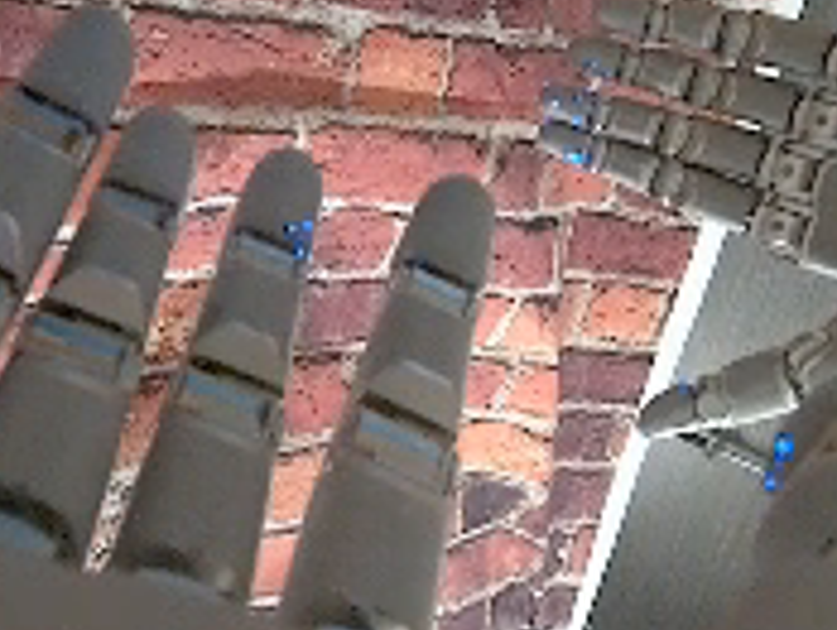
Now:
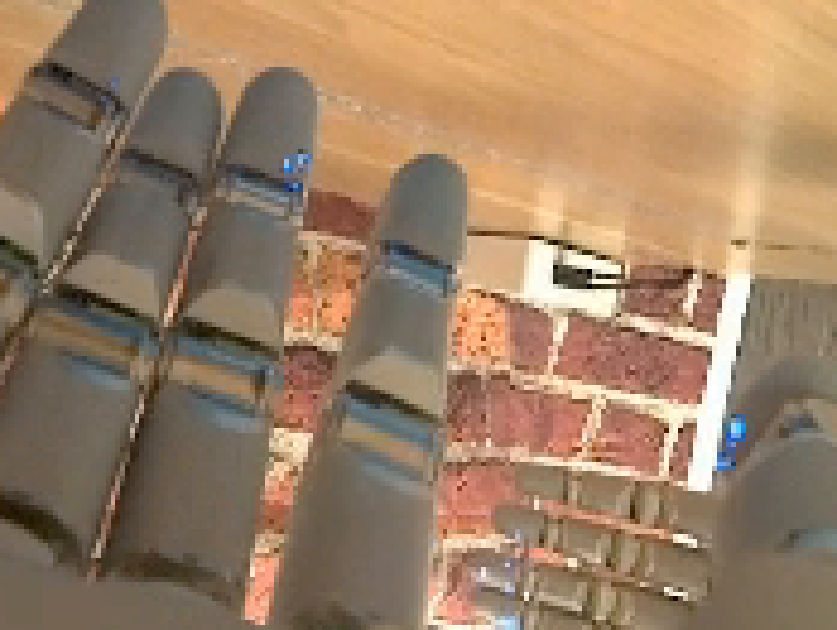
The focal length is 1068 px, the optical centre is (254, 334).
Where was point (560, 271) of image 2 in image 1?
out of view
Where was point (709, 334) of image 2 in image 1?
out of view
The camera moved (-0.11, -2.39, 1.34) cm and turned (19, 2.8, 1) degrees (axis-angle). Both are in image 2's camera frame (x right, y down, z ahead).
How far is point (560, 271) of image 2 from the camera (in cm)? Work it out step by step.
Match in image 1: out of view, so can't triangulate
Depth by eye ≈ 96.1 cm
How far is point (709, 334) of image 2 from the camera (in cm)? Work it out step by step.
Match in image 1: out of view, so can't triangulate
Depth by eye ≈ 120.3 cm
